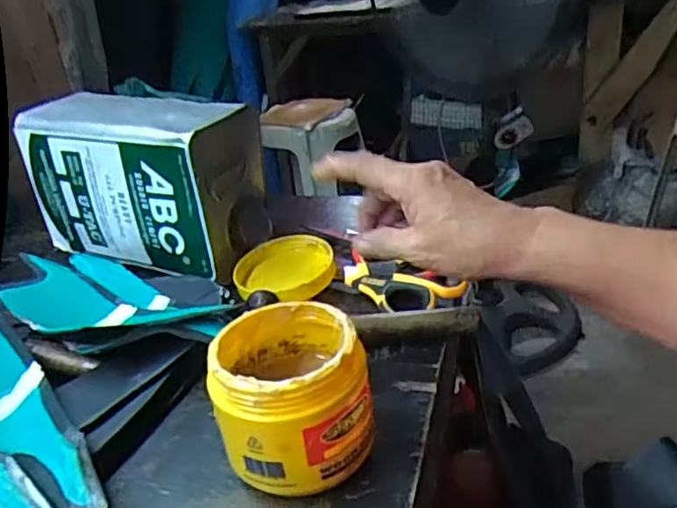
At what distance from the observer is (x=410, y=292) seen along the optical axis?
1.789 ft

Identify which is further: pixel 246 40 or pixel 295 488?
pixel 246 40

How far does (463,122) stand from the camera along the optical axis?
7.485 feet

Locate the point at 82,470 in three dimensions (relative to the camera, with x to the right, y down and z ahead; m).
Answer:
(-0.154, 0.130, 0.376)

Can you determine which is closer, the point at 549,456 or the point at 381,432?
the point at 381,432

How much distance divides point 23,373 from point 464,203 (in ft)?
1.15

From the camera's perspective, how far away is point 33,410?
439 mm

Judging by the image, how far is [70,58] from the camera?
214.4 centimetres

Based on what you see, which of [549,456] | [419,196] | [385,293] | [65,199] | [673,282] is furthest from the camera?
[549,456]

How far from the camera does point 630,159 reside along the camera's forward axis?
180.6 cm

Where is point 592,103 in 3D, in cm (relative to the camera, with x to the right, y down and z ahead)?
(68.6, -40.6, 170.4)

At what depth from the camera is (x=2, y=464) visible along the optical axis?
377mm

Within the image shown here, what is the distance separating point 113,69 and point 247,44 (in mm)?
560

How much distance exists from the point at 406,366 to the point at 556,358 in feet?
3.70

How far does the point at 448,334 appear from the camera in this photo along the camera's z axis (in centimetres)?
49.1

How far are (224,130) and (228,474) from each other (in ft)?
1.03

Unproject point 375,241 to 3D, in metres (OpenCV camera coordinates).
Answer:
(0.026, -0.009, 0.434)

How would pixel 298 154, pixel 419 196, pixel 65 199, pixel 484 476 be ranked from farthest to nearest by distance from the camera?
pixel 298 154
pixel 484 476
pixel 65 199
pixel 419 196

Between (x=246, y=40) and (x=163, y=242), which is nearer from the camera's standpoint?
(x=163, y=242)

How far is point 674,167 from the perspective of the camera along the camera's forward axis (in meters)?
1.67

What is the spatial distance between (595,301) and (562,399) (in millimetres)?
1113

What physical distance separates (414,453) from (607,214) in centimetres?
166.5

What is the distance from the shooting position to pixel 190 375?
47.6 centimetres
